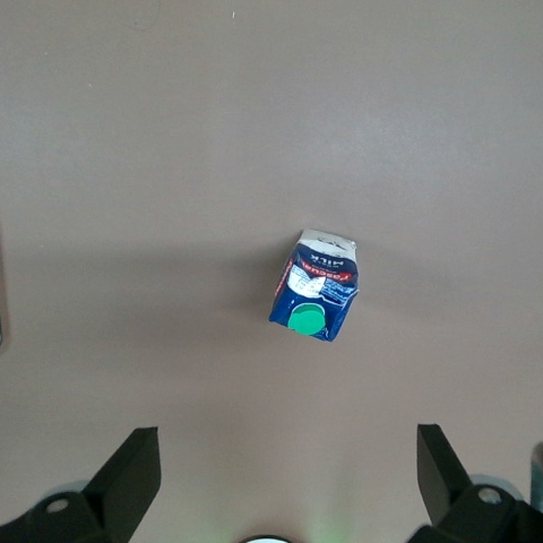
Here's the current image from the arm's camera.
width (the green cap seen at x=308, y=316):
0.03 meters.
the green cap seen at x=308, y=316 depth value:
0.41 meters.
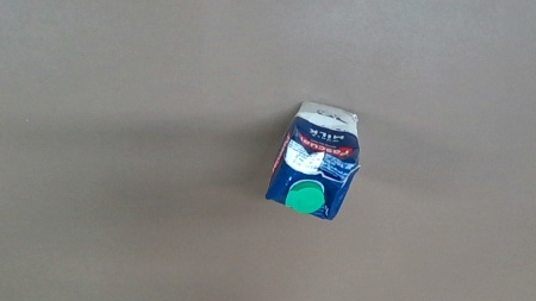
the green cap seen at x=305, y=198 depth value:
0.41 meters.
